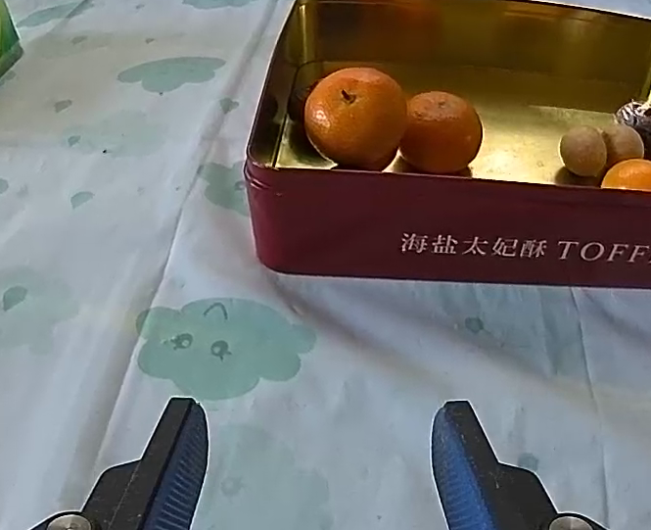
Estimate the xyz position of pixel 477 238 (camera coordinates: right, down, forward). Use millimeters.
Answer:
(57, -10, 221)

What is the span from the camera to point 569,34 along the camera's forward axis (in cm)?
32.8

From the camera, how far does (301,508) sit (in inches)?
6.97

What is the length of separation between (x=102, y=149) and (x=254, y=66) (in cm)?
11.3

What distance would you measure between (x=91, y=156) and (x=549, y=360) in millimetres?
247

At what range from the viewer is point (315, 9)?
0.334 metres

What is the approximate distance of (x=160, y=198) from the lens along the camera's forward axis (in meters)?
0.278

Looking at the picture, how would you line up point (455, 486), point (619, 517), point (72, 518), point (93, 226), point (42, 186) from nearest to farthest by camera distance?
point (72, 518) → point (455, 486) → point (619, 517) → point (93, 226) → point (42, 186)

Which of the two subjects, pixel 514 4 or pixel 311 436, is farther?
pixel 514 4

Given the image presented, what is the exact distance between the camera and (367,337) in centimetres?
22.1

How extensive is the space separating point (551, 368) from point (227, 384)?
0.118m

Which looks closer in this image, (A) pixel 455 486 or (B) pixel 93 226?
(A) pixel 455 486

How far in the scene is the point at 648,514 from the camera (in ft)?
0.547

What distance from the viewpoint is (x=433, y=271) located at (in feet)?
0.774

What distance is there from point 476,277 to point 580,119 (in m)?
0.150

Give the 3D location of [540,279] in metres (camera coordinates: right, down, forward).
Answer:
(0.087, 0.006, 0.233)

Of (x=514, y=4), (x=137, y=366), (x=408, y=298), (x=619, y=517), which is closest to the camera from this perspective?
(x=619, y=517)

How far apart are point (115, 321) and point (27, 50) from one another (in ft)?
0.976

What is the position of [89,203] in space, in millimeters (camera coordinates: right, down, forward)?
(-115, -30, 277)

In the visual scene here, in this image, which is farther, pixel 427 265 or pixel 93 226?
pixel 93 226

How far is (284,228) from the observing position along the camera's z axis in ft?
0.749

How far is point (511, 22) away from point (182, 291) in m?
0.248

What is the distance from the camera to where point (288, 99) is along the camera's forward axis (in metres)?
0.302
